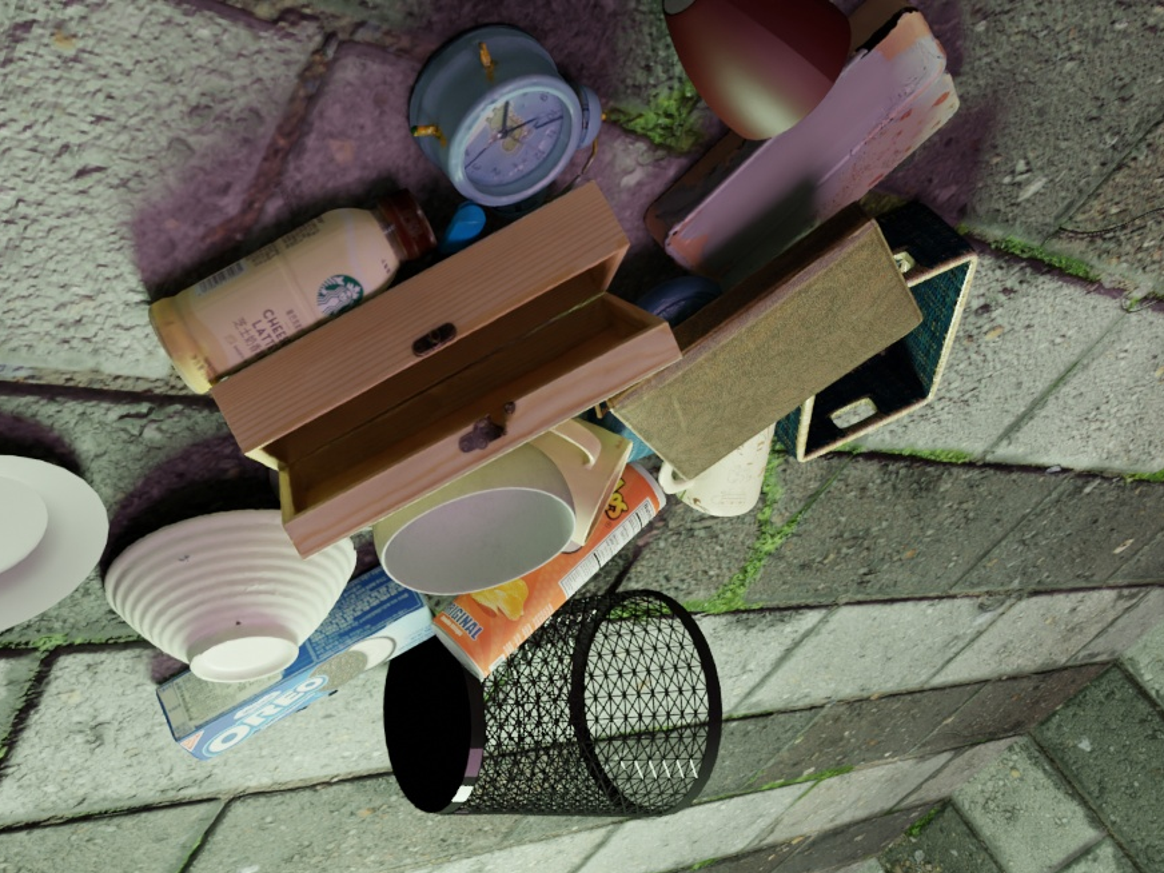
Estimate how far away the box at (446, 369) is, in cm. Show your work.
Opposite edges: (240, 449), (628, 241)
Actual size across the view ≈ 26.8 cm
Apparent size = √((628 - 240)² + (449 - 241)²) = 440 px
Focal length ≈ 1220 px
Distance from the camera = focal length · actual size / apparent size = 1220 · 26.8 / 440 = 74.3 cm
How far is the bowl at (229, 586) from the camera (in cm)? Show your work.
Opposite edges: (105, 575), (353, 573)
Actual size across the view ≈ 17.4 cm
Apparent size = √((353 - 105)² + (575 - 573)²) = 248 px
Distance from the camera = focal length · actual size / apparent size = 1220 · 17.4 / 248 = 85.6 cm
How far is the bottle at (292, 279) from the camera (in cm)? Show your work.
Opposite edges: (168, 356), (423, 212)
Actual size across the view ≈ 16.6 cm
Apparent size = √((423 - 168)² + (356 - 212)²) = 293 px
Distance from the camera = focal length · actual size / apparent size = 1220 · 16.6 / 293 = 69.1 cm
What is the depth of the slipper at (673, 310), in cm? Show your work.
Opposite edges: (705, 278), (628, 460)
Actual size across the view ≈ 14.7 cm
Apparent size = √((705 - 628)² + (460 - 278)²) = 198 px
Distance from the camera = focal length · actual size / apparent size = 1220 · 14.7 / 198 = 90.6 cm
